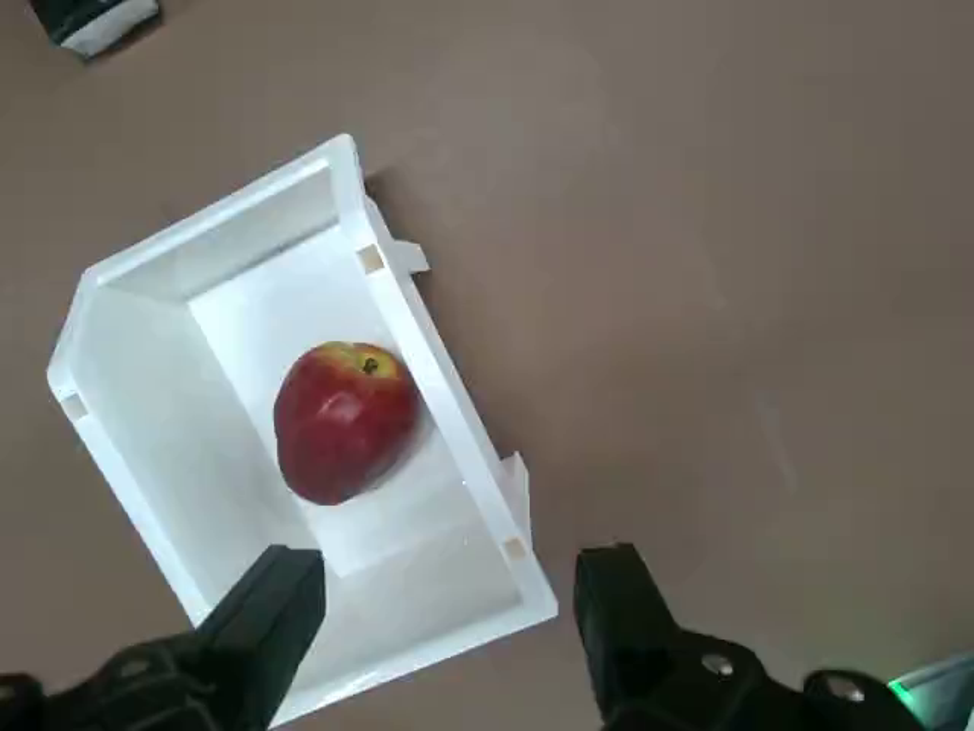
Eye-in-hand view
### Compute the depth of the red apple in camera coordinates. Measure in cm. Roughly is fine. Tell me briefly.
The z-distance from the camera to the red apple is 28 cm.

